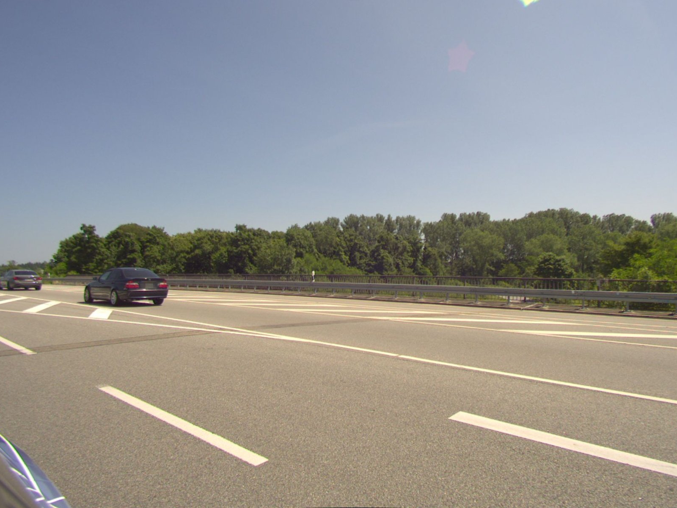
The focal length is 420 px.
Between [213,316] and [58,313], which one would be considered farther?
[58,313]

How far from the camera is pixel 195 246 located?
75.2 m

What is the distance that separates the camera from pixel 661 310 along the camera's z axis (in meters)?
13.9

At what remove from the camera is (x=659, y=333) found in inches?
358

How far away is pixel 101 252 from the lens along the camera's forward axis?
66.9m

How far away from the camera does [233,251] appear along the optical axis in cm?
6415

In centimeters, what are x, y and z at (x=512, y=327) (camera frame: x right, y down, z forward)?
(425, 174, 1012)

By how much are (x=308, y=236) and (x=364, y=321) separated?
2374 inches

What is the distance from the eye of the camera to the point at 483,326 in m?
10.4

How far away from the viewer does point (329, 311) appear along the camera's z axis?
14728 mm

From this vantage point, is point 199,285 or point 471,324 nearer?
point 471,324

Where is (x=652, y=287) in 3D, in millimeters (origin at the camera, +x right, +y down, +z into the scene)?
(10801, 1118, 14082)

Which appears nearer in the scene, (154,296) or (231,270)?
(154,296)

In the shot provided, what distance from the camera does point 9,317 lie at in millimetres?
13051

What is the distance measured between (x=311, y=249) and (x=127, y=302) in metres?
56.5

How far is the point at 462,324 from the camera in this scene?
1061 cm

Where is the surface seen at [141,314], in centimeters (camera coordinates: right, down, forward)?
(-607, 181, 1331)

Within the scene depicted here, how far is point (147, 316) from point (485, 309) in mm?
11596

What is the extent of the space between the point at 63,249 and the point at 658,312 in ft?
286

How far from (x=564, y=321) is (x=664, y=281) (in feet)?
17.4

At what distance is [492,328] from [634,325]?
3.99 metres

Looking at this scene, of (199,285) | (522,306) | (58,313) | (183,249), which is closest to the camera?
(58,313)

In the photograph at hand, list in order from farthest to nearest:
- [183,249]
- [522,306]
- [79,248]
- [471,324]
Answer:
[183,249], [79,248], [522,306], [471,324]
